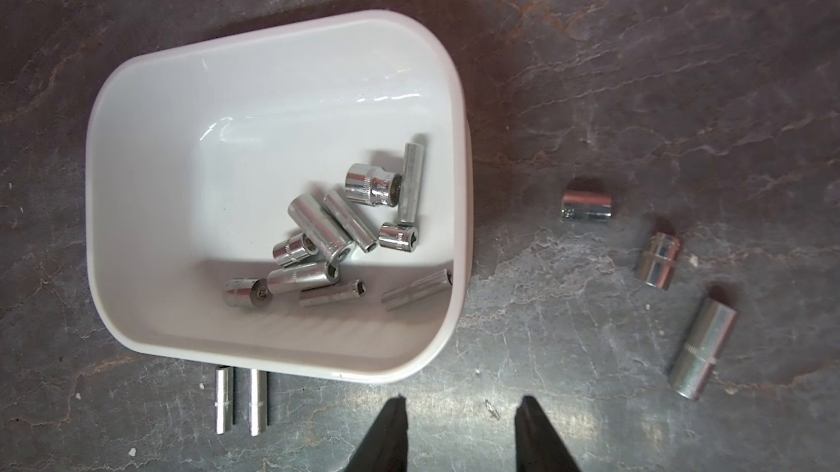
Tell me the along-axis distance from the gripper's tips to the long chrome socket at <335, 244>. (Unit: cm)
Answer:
12.5 cm
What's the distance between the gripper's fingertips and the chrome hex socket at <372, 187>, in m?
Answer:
0.139 m
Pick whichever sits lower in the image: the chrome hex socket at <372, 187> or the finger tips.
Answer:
the finger tips
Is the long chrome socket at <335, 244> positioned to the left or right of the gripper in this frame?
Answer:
left
